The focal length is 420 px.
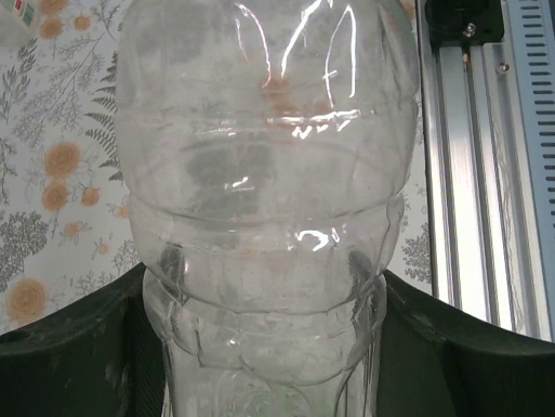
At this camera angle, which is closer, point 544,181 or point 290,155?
point 290,155

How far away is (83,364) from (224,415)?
2.9 cm

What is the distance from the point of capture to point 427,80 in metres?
0.43

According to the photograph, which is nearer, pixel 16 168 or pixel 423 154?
pixel 423 154

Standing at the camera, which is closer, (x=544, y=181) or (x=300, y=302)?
(x=300, y=302)

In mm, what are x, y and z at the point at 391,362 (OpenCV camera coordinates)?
(26, 36, 100)

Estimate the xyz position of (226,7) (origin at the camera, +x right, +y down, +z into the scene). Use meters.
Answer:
(-0.009, -0.036, 0.075)

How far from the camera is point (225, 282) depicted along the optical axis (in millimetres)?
74

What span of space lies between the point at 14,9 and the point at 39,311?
33.0 centimetres

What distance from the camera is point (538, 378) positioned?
47 millimetres

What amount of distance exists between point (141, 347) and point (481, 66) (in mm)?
444

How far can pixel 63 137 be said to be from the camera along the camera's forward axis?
448mm

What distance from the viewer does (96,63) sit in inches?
18.58

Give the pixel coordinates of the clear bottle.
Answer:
(265, 163)

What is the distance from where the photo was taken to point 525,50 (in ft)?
1.42

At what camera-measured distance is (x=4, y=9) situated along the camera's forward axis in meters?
0.44

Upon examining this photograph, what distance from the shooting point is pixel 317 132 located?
7.4 cm

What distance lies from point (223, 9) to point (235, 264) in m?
0.05
